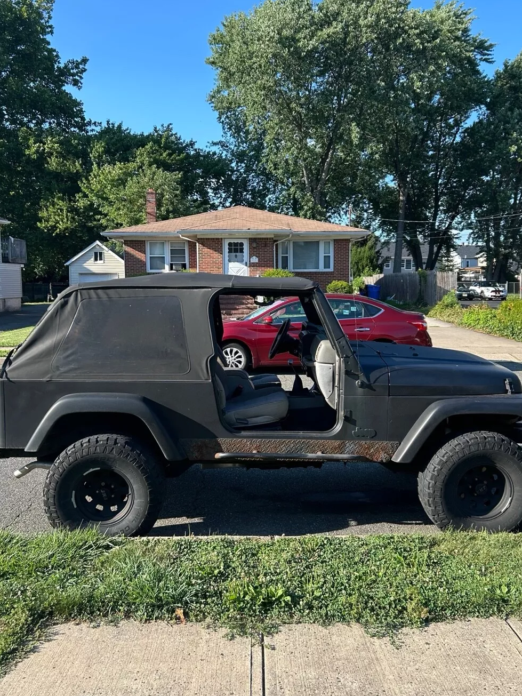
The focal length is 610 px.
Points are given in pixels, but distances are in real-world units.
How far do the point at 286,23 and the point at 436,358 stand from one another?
32.7 metres

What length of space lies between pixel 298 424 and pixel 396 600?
1.82 meters

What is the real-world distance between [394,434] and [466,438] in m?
0.48

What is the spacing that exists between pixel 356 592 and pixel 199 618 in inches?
34.2

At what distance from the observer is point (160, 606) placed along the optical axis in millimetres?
3294

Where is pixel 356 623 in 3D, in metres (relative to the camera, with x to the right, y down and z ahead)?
(0.50, 1.44, 3.20)

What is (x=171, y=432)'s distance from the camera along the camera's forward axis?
4152mm

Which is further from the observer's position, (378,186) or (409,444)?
(378,186)

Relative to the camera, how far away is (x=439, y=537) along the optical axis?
13.3 feet

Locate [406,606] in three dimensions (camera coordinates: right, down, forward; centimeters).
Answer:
(77, 138, 326)

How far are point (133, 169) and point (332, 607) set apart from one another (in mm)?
38138

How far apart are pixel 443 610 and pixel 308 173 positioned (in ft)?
125

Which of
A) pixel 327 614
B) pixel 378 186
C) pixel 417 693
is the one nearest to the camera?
pixel 417 693

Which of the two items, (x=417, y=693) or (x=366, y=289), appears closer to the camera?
(x=417, y=693)

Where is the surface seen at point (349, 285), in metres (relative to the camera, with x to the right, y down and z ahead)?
(3.75, -2.67, 25.72)

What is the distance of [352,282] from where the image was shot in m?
28.6

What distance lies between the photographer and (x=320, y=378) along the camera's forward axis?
4708 millimetres

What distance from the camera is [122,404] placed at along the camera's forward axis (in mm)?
4066

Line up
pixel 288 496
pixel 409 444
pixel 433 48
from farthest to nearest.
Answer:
pixel 433 48 > pixel 288 496 > pixel 409 444

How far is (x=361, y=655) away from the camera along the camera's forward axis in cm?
292

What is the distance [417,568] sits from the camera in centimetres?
359

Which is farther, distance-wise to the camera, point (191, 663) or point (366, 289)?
point (366, 289)

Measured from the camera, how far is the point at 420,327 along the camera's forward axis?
449 inches
